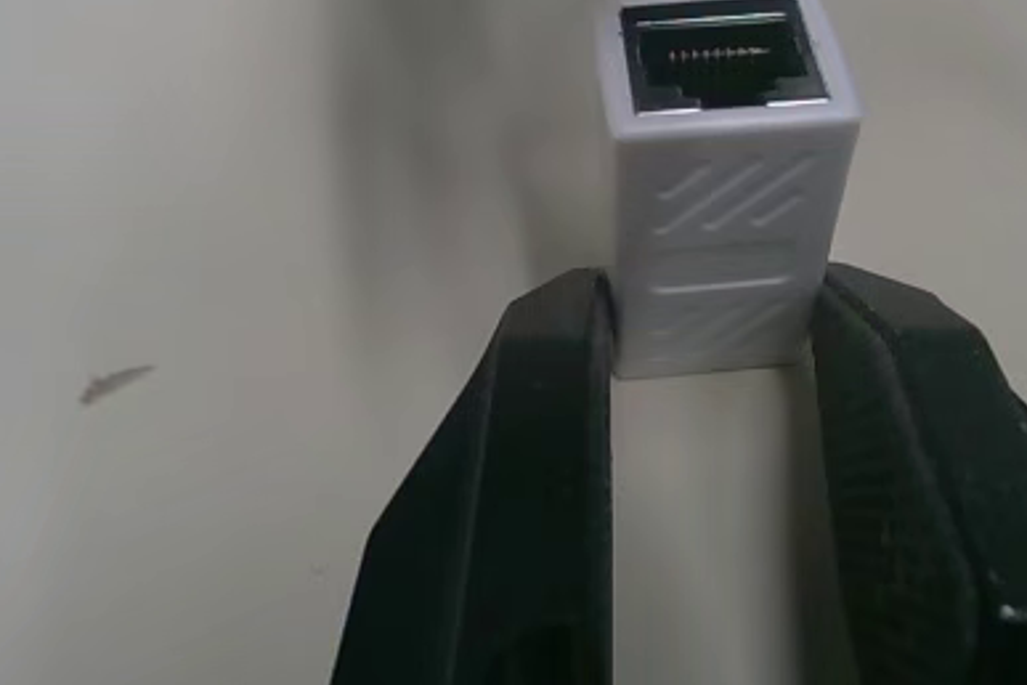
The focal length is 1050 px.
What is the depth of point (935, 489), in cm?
6.5
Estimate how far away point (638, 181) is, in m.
0.085
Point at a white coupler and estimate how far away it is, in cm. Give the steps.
Position in the image: (725, 189)
Edge pixels: (617, 188), (845, 175)
Size in pixels = √((845 − 617)² + (188 − 175)²) = 228 px
Real size ≈ 1.9 cm
Depth = focal length × real size / size in pixels = 1050 × 1.9 / 228 = 8.8 cm
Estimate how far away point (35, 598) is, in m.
0.089
